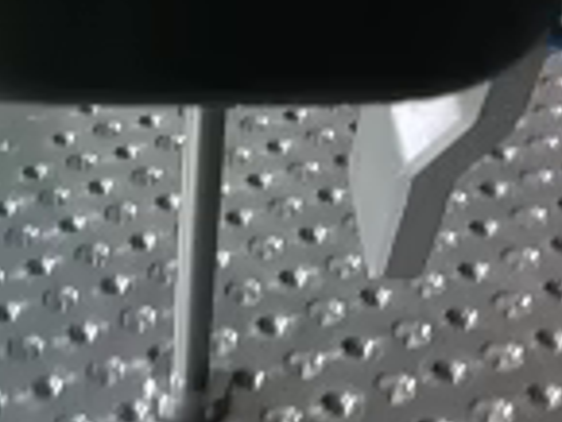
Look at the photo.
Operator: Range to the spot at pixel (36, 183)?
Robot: The camera is 12.8 in from the spot at pixel (36, 183).
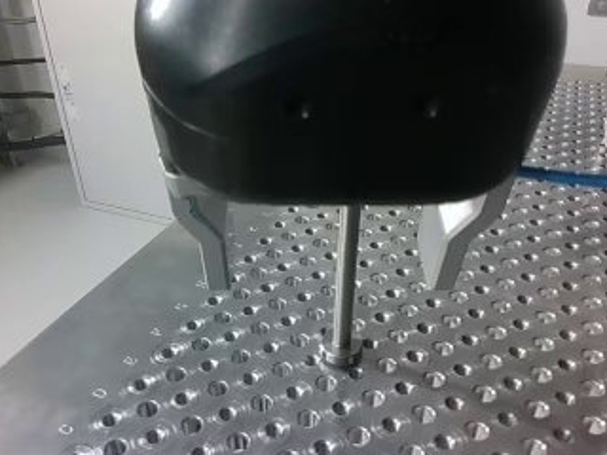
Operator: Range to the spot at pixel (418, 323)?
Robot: The camera is 10.8 in from the spot at pixel (418, 323).
